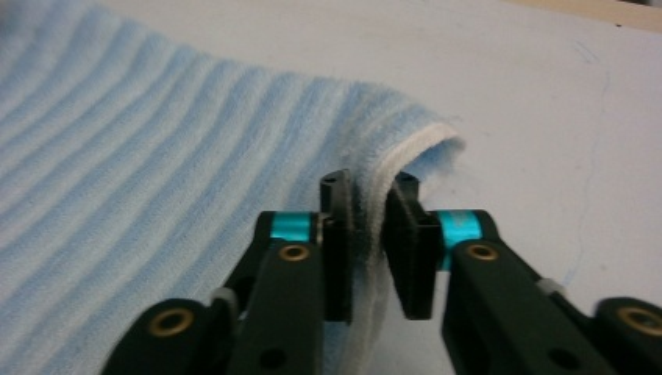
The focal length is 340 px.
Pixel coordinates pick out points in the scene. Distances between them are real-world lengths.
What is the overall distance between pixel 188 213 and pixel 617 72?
0.740 feet

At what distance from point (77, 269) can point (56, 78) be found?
5.16 inches

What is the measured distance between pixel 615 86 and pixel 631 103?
0.043ft

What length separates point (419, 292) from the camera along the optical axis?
76 mm

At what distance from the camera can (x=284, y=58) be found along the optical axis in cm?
20.1

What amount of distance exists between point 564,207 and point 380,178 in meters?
0.090

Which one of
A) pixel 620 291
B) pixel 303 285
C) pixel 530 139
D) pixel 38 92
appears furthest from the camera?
pixel 38 92

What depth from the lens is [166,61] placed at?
8.01 inches

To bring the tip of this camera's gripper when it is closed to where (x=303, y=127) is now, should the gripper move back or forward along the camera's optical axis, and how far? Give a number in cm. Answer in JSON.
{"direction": "forward", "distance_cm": 4.0}

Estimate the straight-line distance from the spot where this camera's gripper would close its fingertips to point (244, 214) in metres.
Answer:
0.053

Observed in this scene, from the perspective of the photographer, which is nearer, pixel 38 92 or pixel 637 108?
pixel 637 108

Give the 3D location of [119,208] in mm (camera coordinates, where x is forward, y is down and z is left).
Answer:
(146, 9, 91)

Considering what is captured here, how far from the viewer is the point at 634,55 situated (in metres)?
0.185

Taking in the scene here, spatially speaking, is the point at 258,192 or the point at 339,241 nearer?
the point at 339,241

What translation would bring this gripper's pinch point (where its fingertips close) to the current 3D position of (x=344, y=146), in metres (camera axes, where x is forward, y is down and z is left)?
(0.010, -0.021, 0.004)

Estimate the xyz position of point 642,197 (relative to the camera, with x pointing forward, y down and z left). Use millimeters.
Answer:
(135, 4, -125)

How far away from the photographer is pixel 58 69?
19.9 centimetres

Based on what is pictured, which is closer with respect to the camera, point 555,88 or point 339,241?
point 339,241

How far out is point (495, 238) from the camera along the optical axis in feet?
0.243

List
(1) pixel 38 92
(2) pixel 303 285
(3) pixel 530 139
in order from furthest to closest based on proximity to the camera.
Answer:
(1) pixel 38 92 → (3) pixel 530 139 → (2) pixel 303 285

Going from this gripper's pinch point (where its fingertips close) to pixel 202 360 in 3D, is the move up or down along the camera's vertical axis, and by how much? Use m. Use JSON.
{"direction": "down", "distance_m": 0.019}

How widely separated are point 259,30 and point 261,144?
3.97 inches

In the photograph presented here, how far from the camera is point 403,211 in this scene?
0.082m

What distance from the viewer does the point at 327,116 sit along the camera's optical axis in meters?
0.145

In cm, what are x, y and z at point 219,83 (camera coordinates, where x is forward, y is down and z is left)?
(18.7, -5.7, 6.1)

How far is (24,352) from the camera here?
0.114m

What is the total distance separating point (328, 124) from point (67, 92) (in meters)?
0.159
